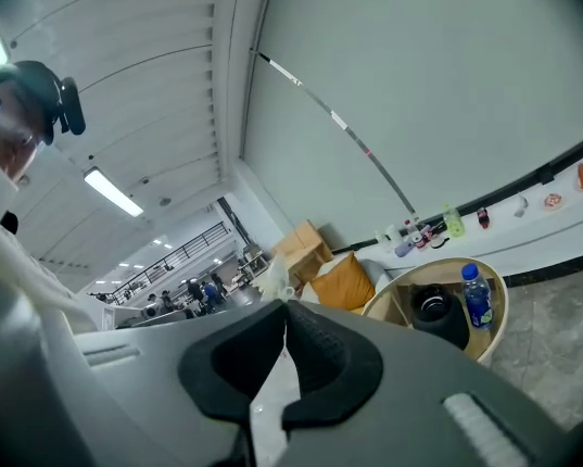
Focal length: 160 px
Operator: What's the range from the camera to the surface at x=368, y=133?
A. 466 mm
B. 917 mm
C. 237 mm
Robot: B. 917 mm
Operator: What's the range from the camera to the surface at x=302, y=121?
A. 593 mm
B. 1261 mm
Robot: B. 1261 mm
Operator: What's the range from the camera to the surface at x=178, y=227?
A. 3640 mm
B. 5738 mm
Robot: A. 3640 mm
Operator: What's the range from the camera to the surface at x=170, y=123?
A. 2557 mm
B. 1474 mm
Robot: B. 1474 mm
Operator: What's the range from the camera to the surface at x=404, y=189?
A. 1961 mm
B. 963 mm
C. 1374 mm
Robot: B. 963 mm
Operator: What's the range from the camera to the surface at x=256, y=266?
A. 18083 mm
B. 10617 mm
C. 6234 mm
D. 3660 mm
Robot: D. 3660 mm
